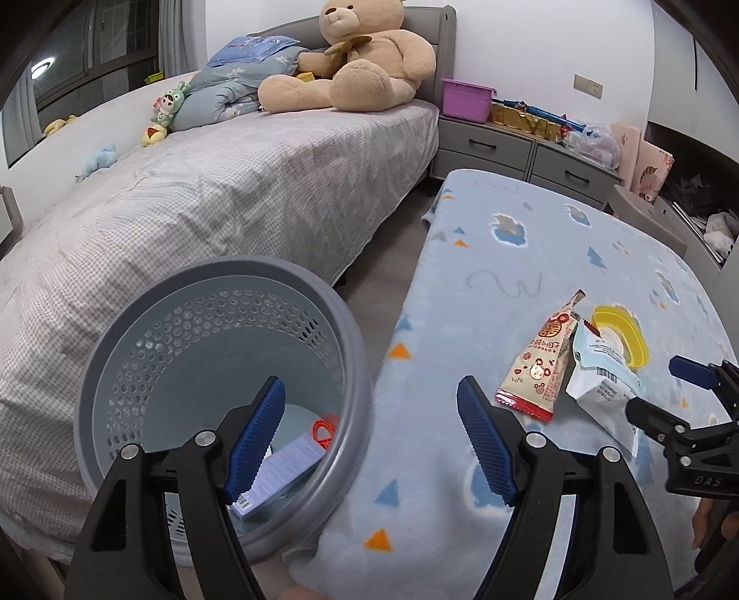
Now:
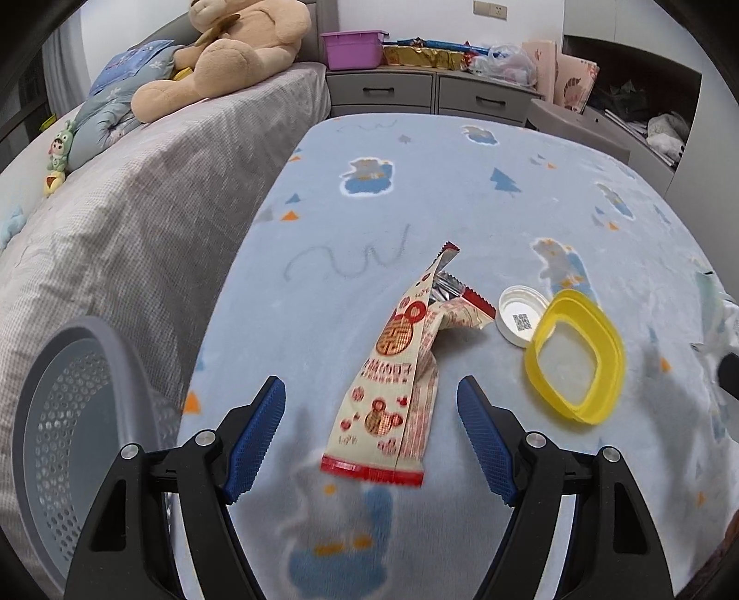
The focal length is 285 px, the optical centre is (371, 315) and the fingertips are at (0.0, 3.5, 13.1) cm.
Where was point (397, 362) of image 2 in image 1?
[551, 341]
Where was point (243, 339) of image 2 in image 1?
[444, 317]
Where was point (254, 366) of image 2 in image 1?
[455, 336]
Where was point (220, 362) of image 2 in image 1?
[425, 328]
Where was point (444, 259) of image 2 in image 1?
[578, 298]
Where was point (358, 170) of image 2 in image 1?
[501, 223]
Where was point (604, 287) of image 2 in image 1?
[651, 346]
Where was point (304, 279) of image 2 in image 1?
[481, 289]
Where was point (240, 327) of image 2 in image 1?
[440, 309]
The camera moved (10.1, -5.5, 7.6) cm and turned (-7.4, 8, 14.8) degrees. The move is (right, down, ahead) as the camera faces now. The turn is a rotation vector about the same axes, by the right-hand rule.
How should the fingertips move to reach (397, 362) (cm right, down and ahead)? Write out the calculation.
Match in image 1: (551, 341)
Lens distortion: too large to triangulate
Depth ≈ 12.1 cm
Right of the camera = (x - centre x) * depth / focal length = (397 - 371) * 12.1 / 285 = 1.1 cm
Down from the camera = (y - centre y) * depth / focal length = (362 - 315) * 12.1 / 285 = 2.0 cm
From the fingertips = (right, down, depth) - fingertips = (1.1, 2.0, 12.1) - (0.0, 3.5, 13.1) = (1.1, -1.5, -1.0) cm
Between the fingers? maybe
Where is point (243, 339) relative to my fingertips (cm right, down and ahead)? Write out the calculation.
Match in image 1: (444, 317)
Lens distortion: too large to triangulate
Depth ≈ 16.2 cm
Right of the camera ≈ -7.9 cm
Down from the camera ≈ 1.5 cm
From the fingertips = (right, down, depth) - fingertips = (-7.9, 1.5, 16.2) - (0.0, 3.5, 13.1) = (-7.9, -2.0, 3.1) cm
Between the fingers? no
